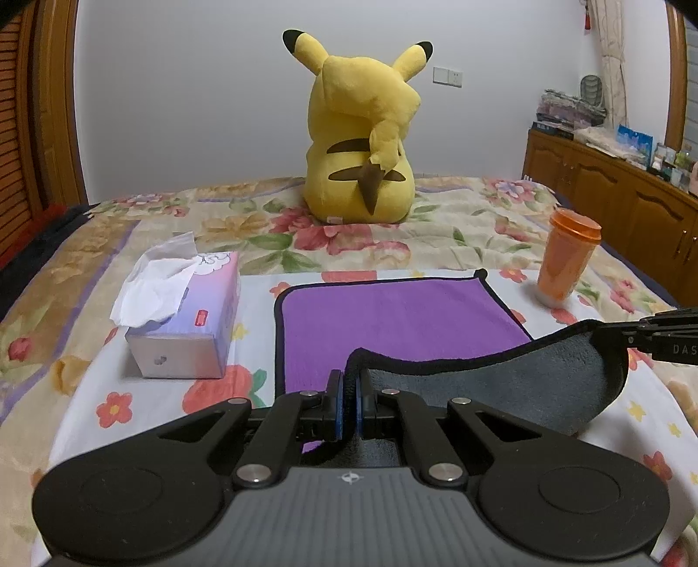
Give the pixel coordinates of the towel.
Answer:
[392, 318]

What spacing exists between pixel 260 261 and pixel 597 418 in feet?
1.657

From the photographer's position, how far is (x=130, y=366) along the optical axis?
0.270 m

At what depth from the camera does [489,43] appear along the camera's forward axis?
1206 mm

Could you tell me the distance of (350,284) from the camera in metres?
0.414

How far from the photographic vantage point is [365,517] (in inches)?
1.86

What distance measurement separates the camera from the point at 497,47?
121.9cm

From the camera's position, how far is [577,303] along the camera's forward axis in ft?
1.390

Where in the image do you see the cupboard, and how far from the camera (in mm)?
(619, 192), 1010 mm

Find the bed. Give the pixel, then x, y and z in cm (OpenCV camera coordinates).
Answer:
[436, 222], at (17.6, -16.7, 65.5)

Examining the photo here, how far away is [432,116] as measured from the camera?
1.449 m

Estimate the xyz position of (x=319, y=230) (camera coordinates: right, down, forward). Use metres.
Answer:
(-0.061, -0.129, 0.575)

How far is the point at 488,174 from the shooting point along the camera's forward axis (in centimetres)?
169.0

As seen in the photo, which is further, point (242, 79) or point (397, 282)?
point (242, 79)

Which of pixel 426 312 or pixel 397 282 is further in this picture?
pixel 397 282

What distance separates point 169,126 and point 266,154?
0.531m

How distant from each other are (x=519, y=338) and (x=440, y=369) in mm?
199

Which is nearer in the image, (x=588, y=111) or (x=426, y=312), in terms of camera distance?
(x=426, y=312)

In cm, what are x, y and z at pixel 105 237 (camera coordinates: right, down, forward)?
(-49.7, -12.9, 50.2)

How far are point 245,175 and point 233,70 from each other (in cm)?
54.9
